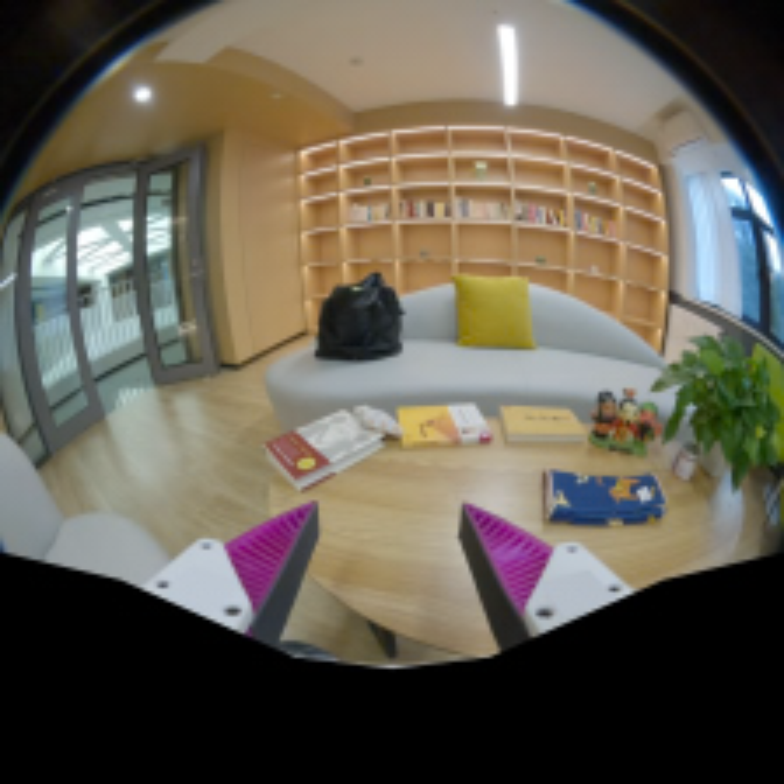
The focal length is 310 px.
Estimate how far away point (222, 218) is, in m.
1.850
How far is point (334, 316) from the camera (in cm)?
120.7
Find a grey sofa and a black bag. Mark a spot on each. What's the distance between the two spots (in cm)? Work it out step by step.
Grey sofa: pixel (456, 362), depth ≈ 127.4 cm
Black bag: pixel (358, 320), depth ≈ 121.0 cm
Offset across the image ≈ 43.9 cm
Depth offset = 127.4 - 121.0 = 6.4 cm
Straight-line distance = sqrt(offset across the image^2 + depth offset^2) = sqrt(43.9^2 + 6.4^2) = 44.4 cm
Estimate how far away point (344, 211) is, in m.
2.686
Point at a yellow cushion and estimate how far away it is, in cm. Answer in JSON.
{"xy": [495, 313], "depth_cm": 142.1}
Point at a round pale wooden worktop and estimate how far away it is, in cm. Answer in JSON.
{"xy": [404, 519], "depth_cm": 46.5}
